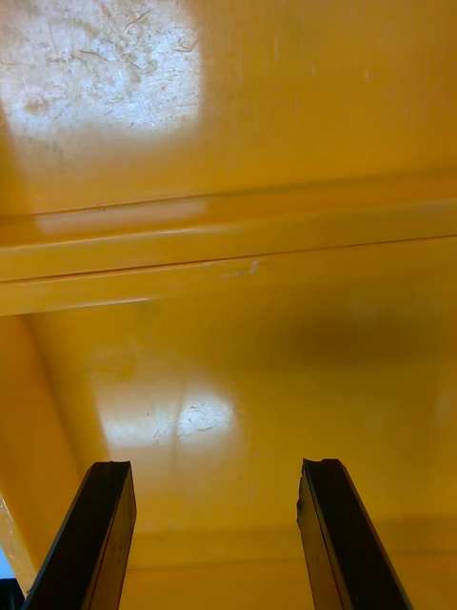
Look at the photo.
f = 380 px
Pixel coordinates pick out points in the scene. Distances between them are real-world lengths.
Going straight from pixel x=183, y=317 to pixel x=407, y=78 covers 0.179 metres.
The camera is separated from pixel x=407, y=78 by 0.188 metres.
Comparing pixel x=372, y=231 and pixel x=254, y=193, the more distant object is pixel x=254, y=193.
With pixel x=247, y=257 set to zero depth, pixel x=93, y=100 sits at 0.037 metres.
